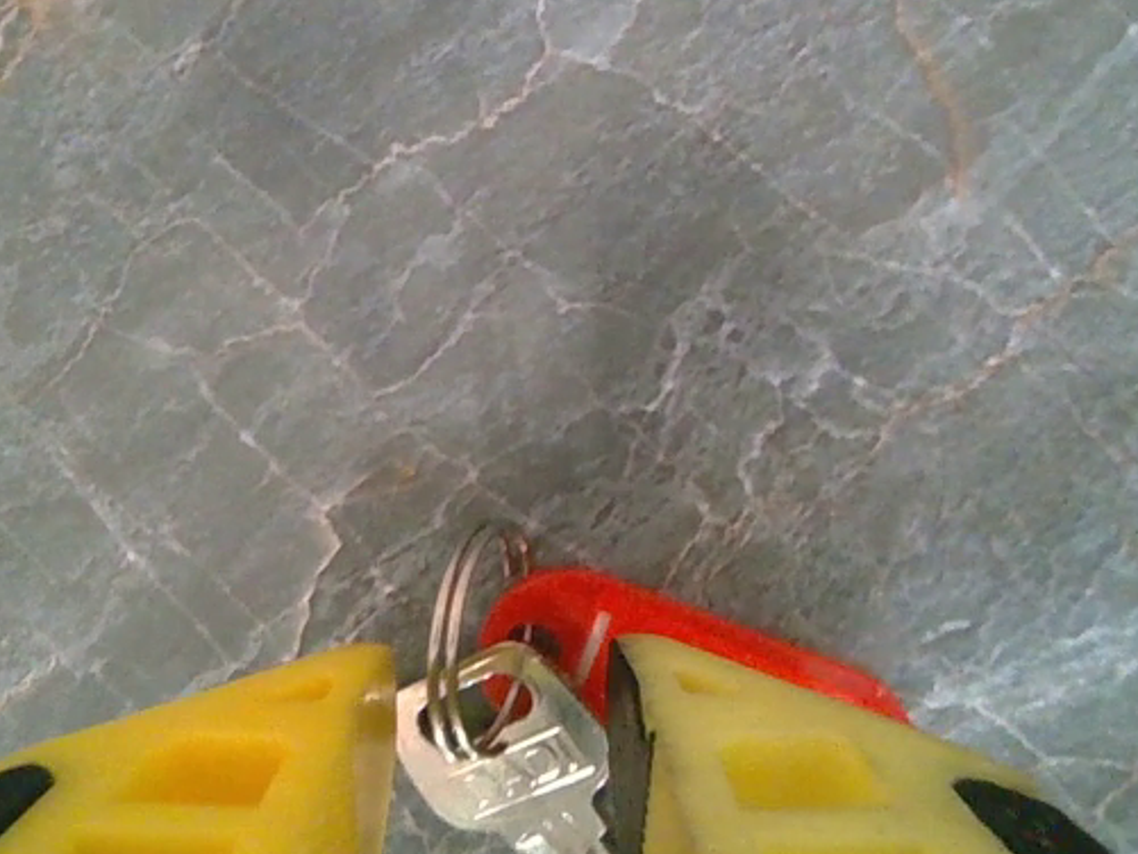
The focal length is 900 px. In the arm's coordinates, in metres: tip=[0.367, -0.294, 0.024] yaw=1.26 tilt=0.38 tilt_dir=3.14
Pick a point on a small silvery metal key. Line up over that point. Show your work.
Small silvery metal key: pixel (525, 773)
Spot straight below the gripper: (494, 672)
Offset right in the picture ≈ 0.004 m
Offset up in the picture ≈ -0.011 m
Picture right, in the arm's axes = (cos(yaw), sin(yaw)) = (cos(1.26), sin(1.26)) = (0.306, 0.952)
Picture up, in the arm's axes = (-sin(yaw), cos(yaw)) = (-0.952, 0.306)
Move = offset right × picture right + offset up × picture up = 0.004 × (0.306, 0.952) + (-0.011) × (-0.952, 0.306) = (0.012, 0.000) m
Target = tip + move = (0.367, -0.294) + (0.012, 0.000) = (0.379, -0.294) m
Distance to move = √(0.012² + 0.000²) = 0.012 m
Lined up already (within 0.02 m)? 0.012 < 0.02, so yes
